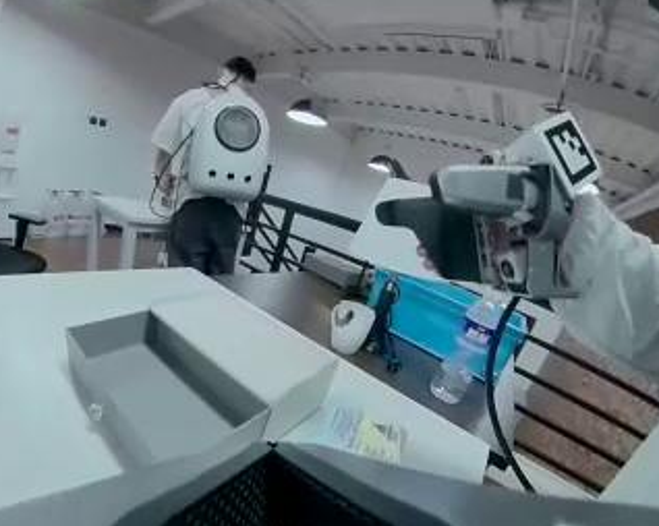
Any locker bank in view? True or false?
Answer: False.
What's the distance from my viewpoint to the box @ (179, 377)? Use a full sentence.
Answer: The picture puts the box @ (179, 377) at a depth of 0.355 m.
